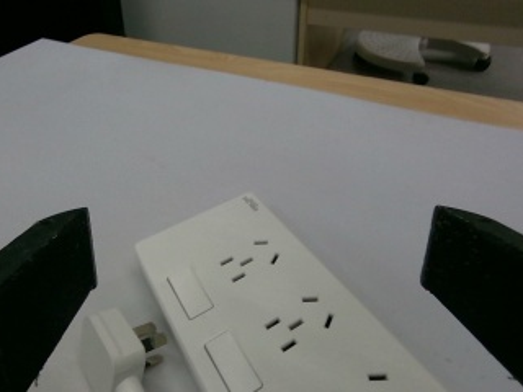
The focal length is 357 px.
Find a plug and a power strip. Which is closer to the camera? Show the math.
Plug: at (113, 346), depth ≈ 15.4 cm
Power strip: at (273, 301), depth ≈ 17.7 cm
Compare the depths: 15.4 < 17.7
Closer: plug
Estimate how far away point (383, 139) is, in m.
0.309
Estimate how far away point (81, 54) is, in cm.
51.5
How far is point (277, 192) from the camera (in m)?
0.269
